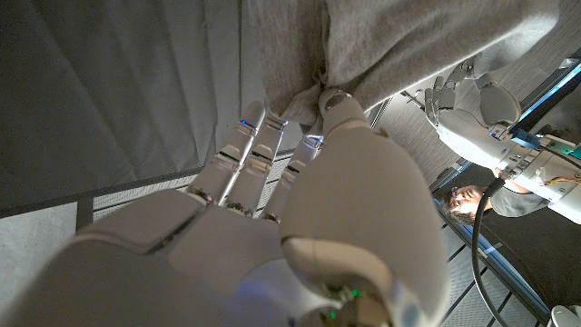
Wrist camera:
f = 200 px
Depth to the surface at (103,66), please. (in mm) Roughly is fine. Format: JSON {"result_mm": 451}
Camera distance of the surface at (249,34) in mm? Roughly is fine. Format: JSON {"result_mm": 546}
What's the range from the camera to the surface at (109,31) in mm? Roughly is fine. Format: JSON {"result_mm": 418}
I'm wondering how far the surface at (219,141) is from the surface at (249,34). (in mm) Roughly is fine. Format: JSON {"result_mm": 341}
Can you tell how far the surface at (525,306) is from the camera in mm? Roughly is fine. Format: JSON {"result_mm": 1398}
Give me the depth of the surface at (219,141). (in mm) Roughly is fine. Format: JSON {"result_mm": 736}
